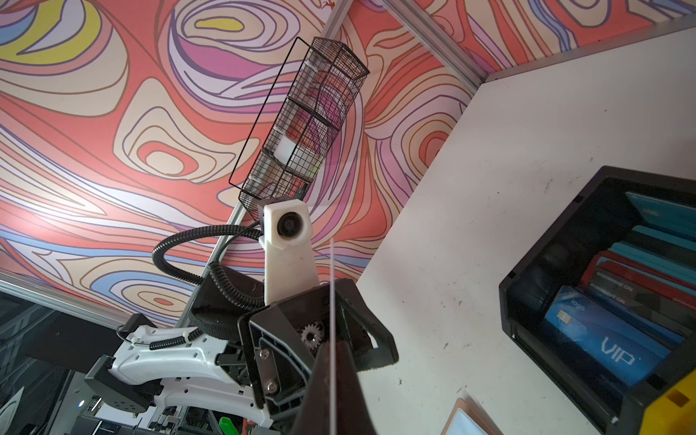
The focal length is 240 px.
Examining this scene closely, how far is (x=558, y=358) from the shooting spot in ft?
0.729

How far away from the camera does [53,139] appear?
1.800 ft

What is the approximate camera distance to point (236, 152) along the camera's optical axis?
0.616 metres

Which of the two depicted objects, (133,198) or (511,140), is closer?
(511,140)

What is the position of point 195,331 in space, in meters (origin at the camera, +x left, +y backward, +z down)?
(0.184, -0.321, 0.141)

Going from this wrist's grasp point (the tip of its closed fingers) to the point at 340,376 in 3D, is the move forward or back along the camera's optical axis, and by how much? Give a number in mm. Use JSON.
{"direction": "back", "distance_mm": 21}

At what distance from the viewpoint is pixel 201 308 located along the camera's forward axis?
234mm

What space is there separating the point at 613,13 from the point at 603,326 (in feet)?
1.401

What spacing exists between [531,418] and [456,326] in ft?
0.416

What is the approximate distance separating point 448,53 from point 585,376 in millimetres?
648

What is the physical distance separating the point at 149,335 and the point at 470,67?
2.761ft

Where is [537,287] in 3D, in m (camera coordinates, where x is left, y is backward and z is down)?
(-0.213, -0.256, 0.069)

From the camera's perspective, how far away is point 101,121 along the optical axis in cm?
55.4

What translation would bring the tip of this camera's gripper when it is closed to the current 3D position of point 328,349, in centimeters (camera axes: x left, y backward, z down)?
(0.1, 0.7, -0.6)

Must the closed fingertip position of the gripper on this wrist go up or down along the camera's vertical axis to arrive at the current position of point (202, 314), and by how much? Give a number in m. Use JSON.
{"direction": "down", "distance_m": 0.037}

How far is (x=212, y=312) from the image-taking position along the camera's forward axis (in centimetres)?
23.7

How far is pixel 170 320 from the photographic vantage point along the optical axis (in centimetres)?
72.2

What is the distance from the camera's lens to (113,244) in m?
0.636

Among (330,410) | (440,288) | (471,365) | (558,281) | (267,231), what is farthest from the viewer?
(440,288)

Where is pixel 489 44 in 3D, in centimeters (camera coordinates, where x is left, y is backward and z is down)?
(-34.1, -53.7, -35.8)

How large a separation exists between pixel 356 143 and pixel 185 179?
450 millimetres

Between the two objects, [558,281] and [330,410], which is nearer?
[330,410]

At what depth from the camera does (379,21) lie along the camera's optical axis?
585 mm

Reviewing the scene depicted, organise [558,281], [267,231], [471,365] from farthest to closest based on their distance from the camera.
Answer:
[471,365]
[558,281]
[267,231]

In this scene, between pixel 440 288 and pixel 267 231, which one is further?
pixel 440 288

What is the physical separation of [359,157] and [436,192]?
0.731 feet

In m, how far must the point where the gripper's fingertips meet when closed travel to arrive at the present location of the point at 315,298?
0.107
